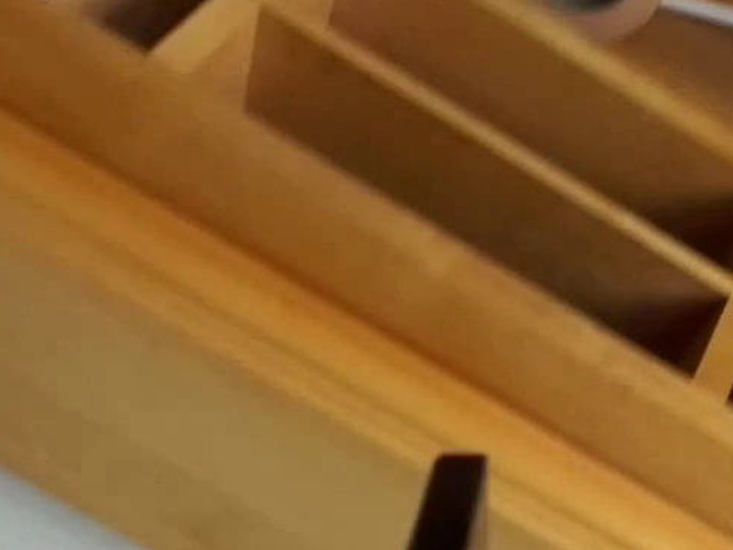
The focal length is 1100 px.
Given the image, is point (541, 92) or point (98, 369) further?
point (541, 92)

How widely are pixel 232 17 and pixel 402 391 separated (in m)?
0.227

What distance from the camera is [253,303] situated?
1.304ft

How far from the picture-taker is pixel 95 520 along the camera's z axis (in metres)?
0.577

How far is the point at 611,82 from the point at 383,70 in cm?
12.1

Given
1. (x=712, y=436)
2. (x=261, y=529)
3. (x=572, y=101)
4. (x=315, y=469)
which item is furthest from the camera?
(x=572, y=101)

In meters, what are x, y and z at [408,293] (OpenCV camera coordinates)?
(0.016, 0.007, 0.405)

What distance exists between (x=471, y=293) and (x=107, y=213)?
12.9 centimetres

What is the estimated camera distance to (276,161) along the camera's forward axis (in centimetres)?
40.6

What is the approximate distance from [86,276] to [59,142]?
0.055m

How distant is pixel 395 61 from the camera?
2.044 feet

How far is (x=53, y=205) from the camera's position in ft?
1.344

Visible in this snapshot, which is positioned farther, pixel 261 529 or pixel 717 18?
pixel 717 18

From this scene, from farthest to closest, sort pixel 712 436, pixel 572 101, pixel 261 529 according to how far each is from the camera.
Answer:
1. pixel 572 101
2. pixel 261 529
3. pixel 712 436

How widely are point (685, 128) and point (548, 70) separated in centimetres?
7.7

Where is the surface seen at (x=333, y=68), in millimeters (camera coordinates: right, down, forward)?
(-13, -95, 538)

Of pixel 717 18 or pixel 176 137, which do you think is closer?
pixel 176 137

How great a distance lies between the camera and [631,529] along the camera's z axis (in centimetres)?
37.6

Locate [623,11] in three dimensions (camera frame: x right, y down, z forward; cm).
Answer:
(15.4, -15.7, 66.0)

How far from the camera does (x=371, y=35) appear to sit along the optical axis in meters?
0.623

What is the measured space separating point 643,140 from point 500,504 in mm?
259

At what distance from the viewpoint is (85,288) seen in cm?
41.4

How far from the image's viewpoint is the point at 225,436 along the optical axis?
0.446 meters
